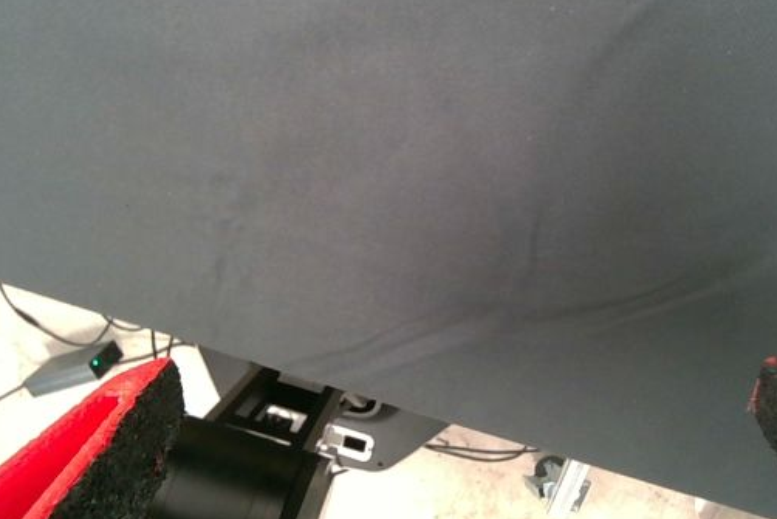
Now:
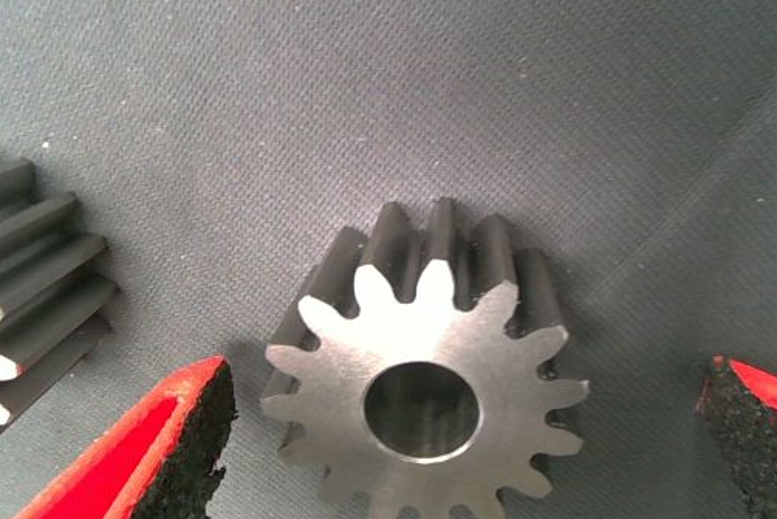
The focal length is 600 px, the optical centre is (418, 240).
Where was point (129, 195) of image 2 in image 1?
out of view
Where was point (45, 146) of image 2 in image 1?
out of view
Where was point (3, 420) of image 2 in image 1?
out of view
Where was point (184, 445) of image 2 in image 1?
on the gripper
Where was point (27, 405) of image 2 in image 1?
out of view
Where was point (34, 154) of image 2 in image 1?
out of view
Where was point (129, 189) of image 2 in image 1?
out of view
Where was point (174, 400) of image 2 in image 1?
on the gripper
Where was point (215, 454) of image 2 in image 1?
on the gripper
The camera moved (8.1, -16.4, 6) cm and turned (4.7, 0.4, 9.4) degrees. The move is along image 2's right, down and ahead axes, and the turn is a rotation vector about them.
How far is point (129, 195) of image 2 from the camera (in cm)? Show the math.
In image 1: out of view, so can't triangulate
Estimated depth ≈ 9.3 cm
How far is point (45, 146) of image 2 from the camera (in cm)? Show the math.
In image 1: out of view, so can't triangulate
Estimated depth ≈ 9.1 cm
